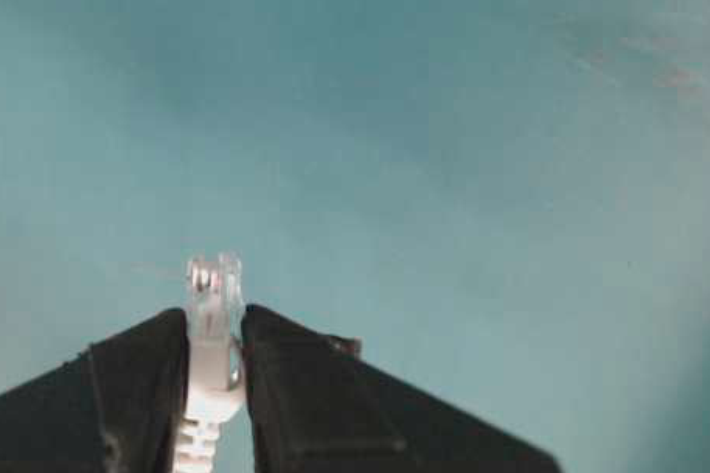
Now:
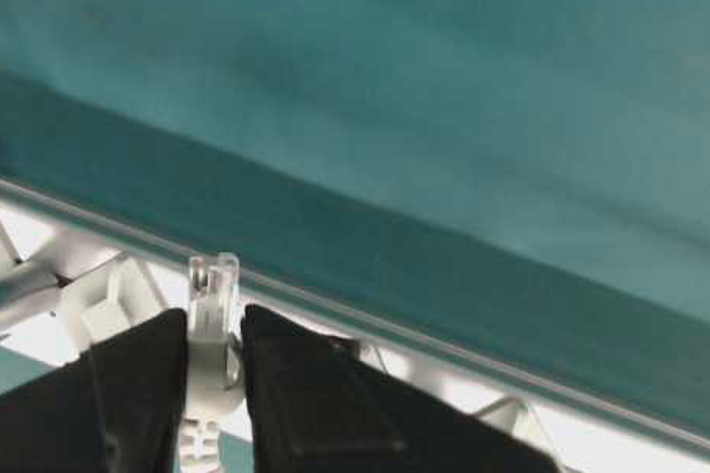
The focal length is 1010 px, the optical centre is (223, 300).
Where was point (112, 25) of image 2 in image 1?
out of view
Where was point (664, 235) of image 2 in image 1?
hidden
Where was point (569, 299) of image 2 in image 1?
hidden
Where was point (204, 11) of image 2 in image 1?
out of view
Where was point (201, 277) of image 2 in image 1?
moved
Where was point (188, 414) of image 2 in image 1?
moved
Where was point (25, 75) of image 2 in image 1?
out of view
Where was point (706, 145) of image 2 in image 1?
hidden
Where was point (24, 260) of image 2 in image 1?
out of view
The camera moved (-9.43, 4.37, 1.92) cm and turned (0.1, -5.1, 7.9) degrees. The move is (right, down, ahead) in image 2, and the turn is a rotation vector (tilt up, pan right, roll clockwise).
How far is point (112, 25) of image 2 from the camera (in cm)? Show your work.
In image 1: out of view, so can't triangulate
Depth by eye ≈ 22.4 cm
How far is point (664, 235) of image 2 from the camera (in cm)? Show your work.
In image 1: hidden, so can't triangulate
Depth by eye ≈ 21.0 cm
